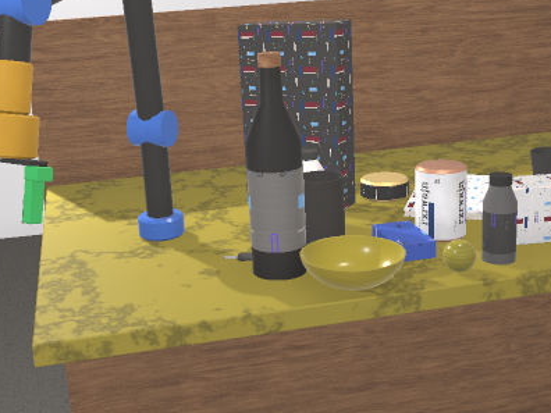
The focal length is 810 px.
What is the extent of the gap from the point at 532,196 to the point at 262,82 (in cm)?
42.5

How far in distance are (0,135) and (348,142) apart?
647 mm

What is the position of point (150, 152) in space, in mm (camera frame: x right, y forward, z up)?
(-194, 1243, 85)

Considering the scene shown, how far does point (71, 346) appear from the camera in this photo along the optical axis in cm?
94.3

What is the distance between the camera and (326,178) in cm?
124.1

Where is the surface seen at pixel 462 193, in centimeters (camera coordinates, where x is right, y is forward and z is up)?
(27.2, 119.4, 1.9)

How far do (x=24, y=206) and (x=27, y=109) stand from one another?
0.116 meters

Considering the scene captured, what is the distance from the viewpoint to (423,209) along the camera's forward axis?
120.5 centimetres

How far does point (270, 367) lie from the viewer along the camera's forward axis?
188.4 centimetres

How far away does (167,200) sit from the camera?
1273 millimetres

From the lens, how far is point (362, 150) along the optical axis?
1.795m

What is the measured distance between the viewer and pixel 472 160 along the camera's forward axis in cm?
167.4

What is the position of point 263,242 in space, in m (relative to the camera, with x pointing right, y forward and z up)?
(-0.016, 1.082, -0.048)

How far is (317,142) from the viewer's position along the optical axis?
1.361 m

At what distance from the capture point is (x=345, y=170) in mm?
1374
